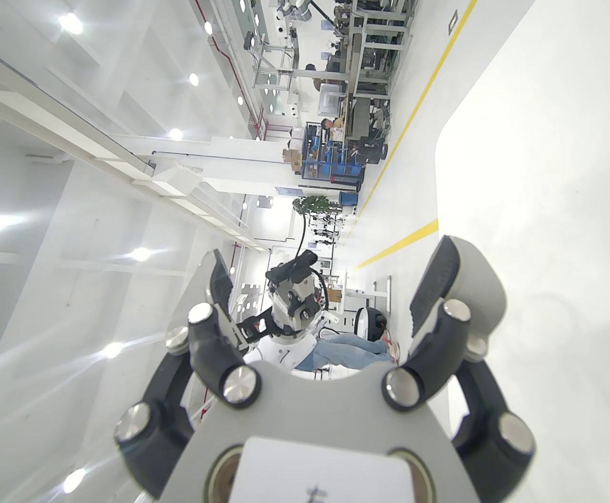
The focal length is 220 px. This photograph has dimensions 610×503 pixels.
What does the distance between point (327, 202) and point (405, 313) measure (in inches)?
154.71

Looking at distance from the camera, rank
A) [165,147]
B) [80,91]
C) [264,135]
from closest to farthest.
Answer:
[80,91] < [165,147] < [264,135]

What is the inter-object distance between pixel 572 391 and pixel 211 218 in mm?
6411

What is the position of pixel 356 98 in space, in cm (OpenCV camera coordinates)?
(60.0, -245.7, 380.6)

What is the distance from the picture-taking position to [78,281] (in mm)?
3321

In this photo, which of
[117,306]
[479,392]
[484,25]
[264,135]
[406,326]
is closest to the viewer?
[479,392]

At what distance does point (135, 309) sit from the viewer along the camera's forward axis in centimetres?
417.7

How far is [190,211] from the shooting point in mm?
5478

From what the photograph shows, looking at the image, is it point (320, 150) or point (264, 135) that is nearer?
point (320, 150)

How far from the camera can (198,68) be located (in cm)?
506.8

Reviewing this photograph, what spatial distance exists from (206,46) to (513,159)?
7139mm

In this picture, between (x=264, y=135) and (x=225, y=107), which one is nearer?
(x=225, y=107)

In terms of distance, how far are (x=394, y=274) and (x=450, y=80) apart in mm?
1954

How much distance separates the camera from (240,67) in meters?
5.789

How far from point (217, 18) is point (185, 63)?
53.40 inches

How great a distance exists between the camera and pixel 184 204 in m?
5.049

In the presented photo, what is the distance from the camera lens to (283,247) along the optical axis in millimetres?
7242

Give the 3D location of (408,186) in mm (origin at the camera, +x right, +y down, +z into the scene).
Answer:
(977, -556, 2428)

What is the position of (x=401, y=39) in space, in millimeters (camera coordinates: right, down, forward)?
(1099, -2737, 2974)

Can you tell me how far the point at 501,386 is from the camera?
253 mm

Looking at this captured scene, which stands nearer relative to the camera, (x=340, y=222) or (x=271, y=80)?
(x=271, y=80)

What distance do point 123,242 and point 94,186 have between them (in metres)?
1.033

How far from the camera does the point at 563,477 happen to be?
0.178 m
